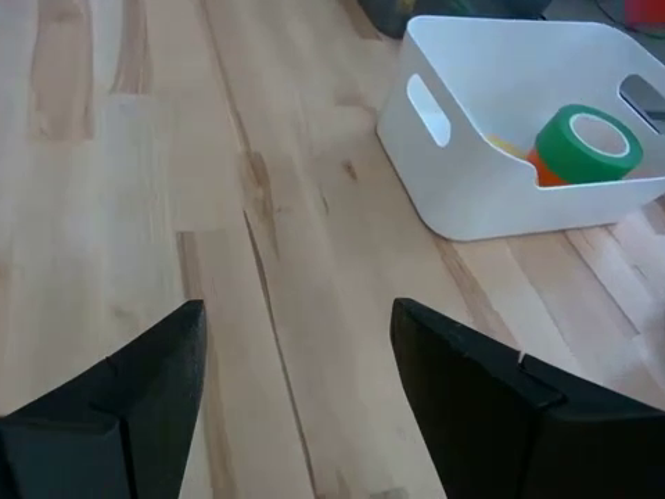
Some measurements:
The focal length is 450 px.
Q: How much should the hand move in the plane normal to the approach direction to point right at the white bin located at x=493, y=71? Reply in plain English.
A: Move the gripper 16.8 centimeters to the right and 6.3 centimeters up.
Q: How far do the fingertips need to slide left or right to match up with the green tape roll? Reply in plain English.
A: 20.5 centimeters to the right or so.
